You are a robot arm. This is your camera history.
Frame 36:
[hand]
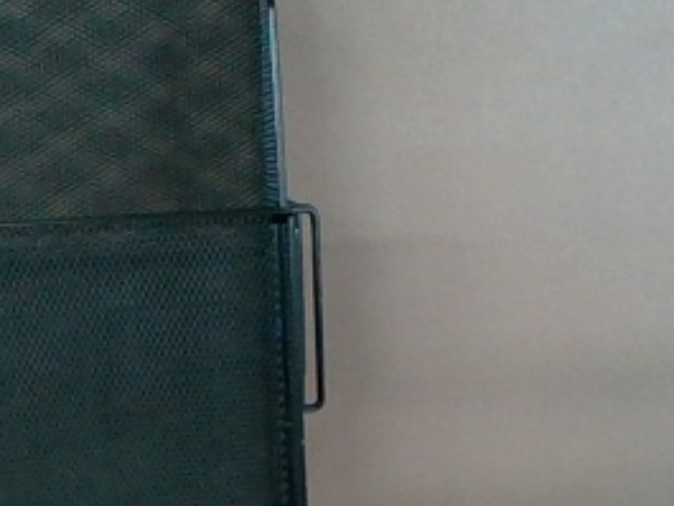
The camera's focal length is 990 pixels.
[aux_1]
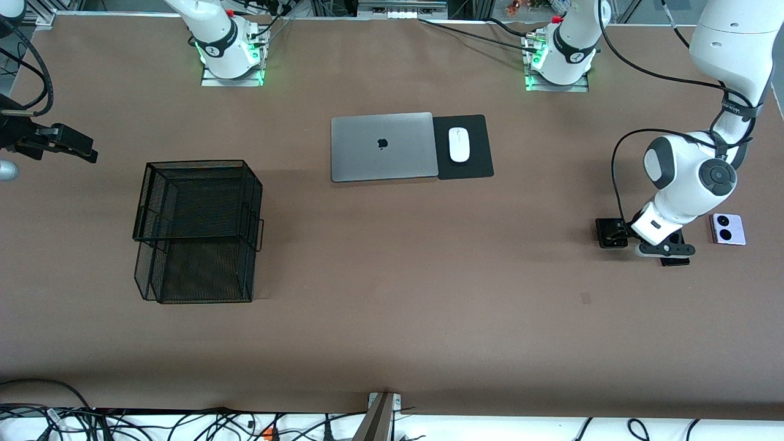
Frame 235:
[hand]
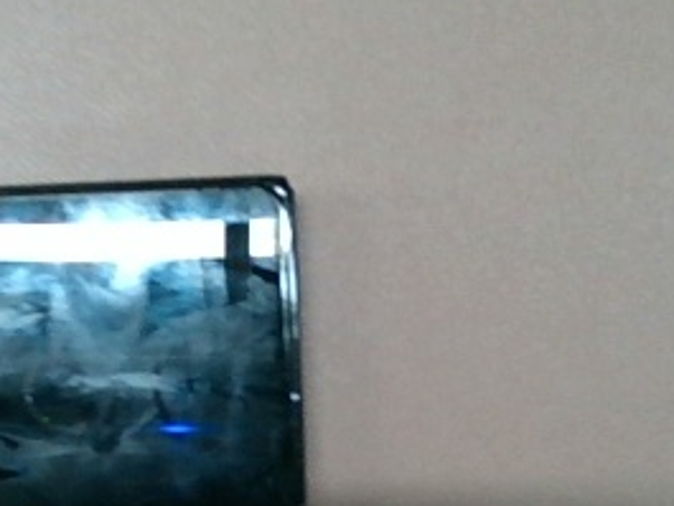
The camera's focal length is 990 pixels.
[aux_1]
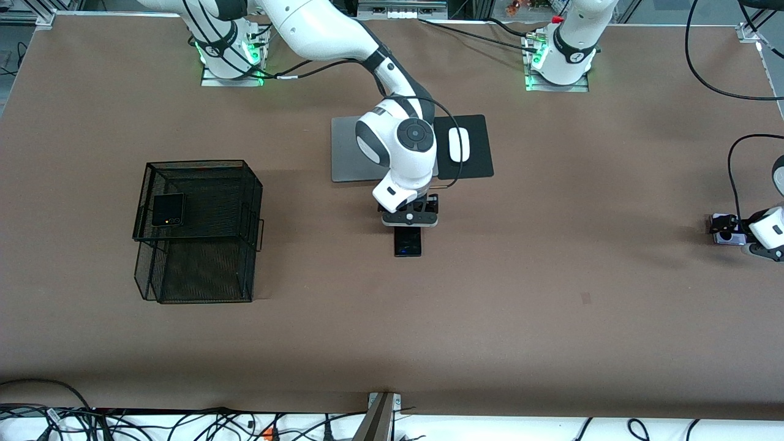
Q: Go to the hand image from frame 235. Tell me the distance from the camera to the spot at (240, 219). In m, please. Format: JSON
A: {"estimate_m": 0.19}
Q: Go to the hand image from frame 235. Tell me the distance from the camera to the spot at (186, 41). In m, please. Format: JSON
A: {"estimate_m": 0.21}
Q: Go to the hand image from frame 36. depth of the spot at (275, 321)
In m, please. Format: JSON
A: {"estimate_m": 0.46}
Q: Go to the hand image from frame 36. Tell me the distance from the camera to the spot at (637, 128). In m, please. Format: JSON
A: {"estimate_m": 0.58}
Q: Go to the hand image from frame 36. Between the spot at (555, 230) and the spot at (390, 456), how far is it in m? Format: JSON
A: {"estimate_m": 0.16}
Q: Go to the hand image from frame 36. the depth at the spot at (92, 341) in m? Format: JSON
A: {"estimate_m": 0.55}
